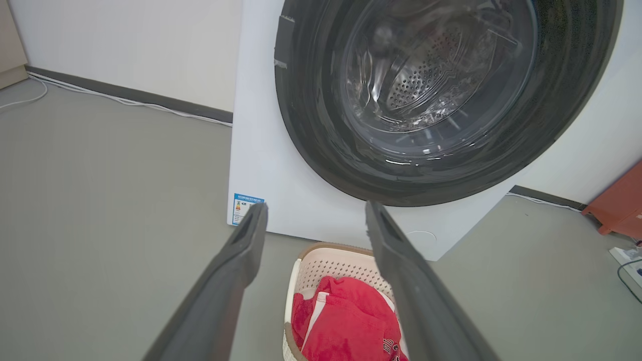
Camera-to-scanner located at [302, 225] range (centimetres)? Not in this picture.
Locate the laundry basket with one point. [335, 255]
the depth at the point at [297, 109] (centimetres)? 40.6 centimetres.
